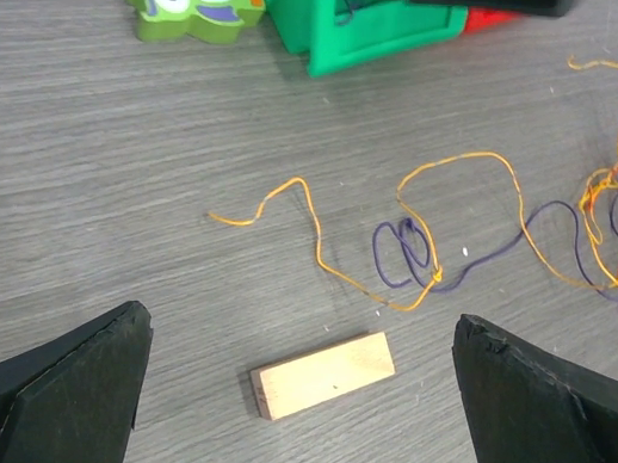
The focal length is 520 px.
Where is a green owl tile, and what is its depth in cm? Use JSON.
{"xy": [204, 5], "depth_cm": 26.8}
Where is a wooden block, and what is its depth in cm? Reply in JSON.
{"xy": [316, 377], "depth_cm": 25.9}
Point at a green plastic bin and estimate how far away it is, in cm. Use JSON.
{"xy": [390, 26], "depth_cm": 29.3}
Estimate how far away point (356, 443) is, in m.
0.277
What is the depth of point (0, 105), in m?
0.234
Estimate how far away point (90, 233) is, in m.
0.240
